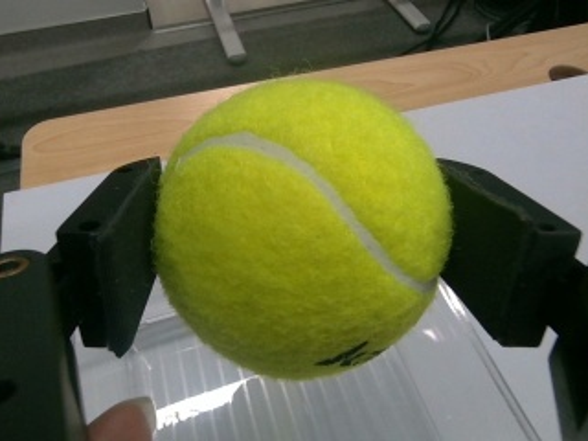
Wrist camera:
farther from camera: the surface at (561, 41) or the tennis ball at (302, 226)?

the surface at (561, 41)

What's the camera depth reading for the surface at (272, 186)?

7.5 cm

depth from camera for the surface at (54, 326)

5.8 cm

